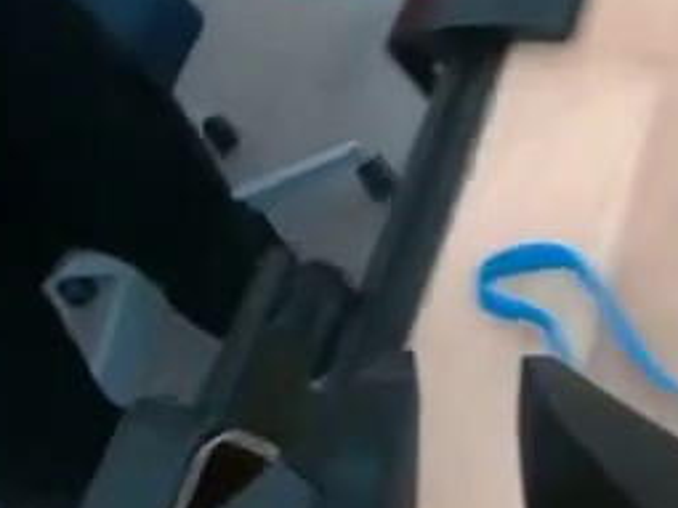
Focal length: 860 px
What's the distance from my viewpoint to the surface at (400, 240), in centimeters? 22.2 centimeters.
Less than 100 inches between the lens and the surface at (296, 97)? Yes.
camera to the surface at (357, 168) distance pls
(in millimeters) 1321 millimeters.
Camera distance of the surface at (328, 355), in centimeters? 20.8 centimeters.
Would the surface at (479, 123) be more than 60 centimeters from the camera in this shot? No.
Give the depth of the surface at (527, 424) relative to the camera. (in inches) 4.0 inches.
